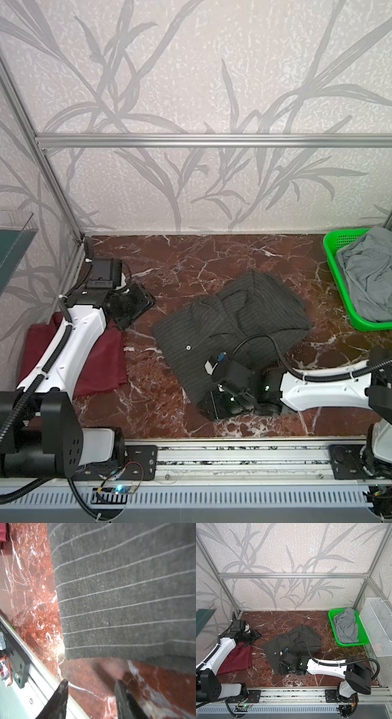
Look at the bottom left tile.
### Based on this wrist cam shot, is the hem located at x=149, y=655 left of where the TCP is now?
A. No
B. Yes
A

